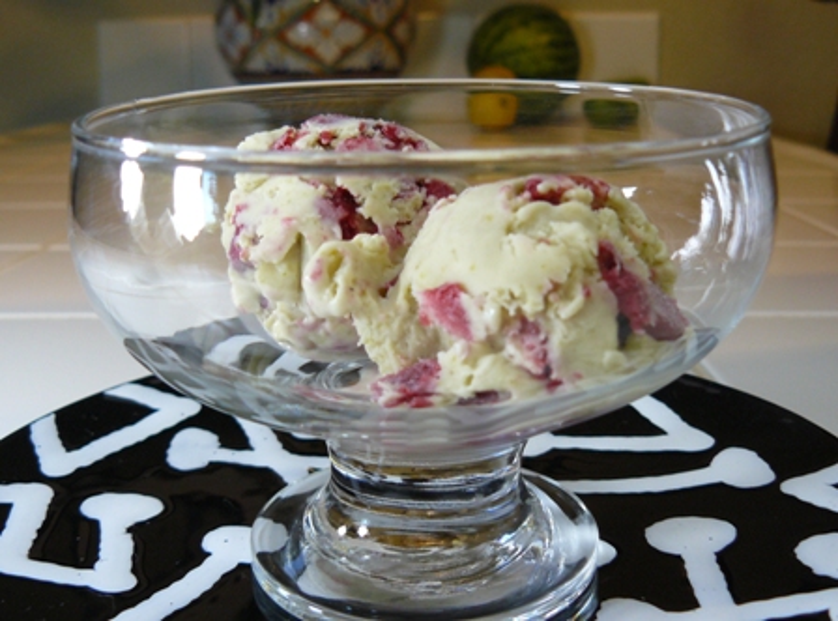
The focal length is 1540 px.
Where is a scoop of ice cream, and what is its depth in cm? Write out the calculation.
Position in the image: (524, 296)
Edges: (367, 345), (666, 251)
Size in the image = sqrt((666 - 367)**2 + (345 - 251)**2) = 313 px
Physical size ~ 4.9 cm
Distance from the camera = focal length * physical size / size in the image = 1540 * 4.9 / 313 = 24.1 cm
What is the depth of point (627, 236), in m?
0.251
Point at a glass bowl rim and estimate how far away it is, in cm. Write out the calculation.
Position in the image: (425, 158)
Edges: (72, 129), (767, 124)
Size in the image = sqrt((767 - 72)**2 + (129 - 124)**2) = 695 px
Physical size ~ 10.4 cm
Distance from the camera = focal length * physical size / size in the image = 1540 * 10.4 / 695 = 23.0 cm
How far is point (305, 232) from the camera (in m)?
0.264
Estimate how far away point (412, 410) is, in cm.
24.0
